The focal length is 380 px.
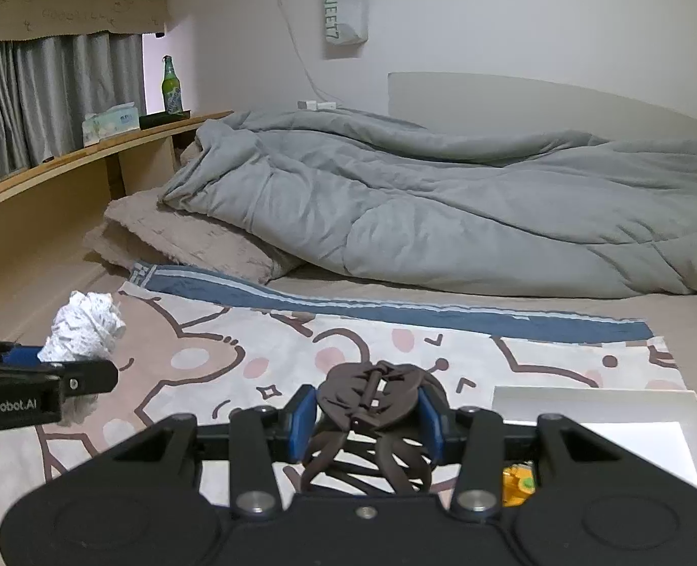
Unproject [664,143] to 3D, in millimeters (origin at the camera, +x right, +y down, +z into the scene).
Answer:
(858, -401, 708)

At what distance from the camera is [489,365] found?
17.80 inches

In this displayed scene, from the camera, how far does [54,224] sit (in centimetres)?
82.3

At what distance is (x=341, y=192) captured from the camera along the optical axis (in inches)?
29.47

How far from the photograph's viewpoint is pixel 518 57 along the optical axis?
903 mm

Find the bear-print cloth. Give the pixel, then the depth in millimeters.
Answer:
[260,354], 526 millimeters

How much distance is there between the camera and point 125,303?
0.629 meters

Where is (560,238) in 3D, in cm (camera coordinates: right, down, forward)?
(39.1, -8.7, 61.7)

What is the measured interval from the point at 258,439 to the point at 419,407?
62mm

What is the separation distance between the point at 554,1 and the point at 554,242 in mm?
834

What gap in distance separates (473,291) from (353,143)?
19.19 inches

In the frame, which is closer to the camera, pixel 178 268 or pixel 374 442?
pixel 374 442

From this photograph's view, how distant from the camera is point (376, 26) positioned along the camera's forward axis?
38.43 inches

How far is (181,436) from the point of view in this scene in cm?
7.7

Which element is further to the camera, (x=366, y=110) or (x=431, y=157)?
(x=366, y=110)

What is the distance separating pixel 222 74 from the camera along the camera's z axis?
1.182 metres

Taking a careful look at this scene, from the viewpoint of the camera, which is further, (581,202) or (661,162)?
(661,162)

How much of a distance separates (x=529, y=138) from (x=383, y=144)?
0.392 meters
